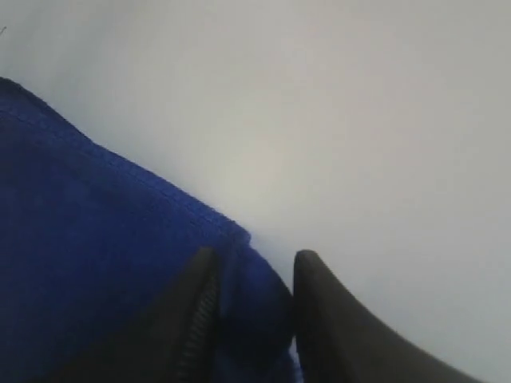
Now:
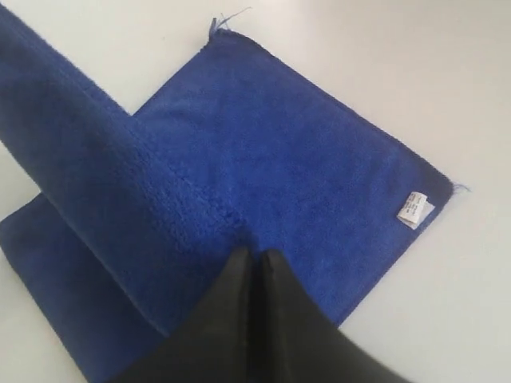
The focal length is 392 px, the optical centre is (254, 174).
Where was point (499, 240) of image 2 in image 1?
out of view
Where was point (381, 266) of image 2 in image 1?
out of view
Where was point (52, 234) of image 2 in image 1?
out of view
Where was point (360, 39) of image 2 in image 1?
[172, 11]
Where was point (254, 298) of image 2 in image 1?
on the gripper
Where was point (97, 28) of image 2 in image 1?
out of view
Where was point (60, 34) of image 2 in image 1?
out of view
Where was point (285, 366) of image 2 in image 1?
on the gripper
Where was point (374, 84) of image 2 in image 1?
[193, 94]
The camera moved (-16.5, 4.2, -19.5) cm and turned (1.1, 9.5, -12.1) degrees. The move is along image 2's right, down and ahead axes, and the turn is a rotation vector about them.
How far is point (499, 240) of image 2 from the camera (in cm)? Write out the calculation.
Same point in image 1: out of view, so can't triangulate
Estimated depth ≈ 30.3 cm
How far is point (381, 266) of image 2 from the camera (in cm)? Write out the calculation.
Same point in image 1: out of view, so can't triangulate
Estimated depth ≈ 31.0 cm
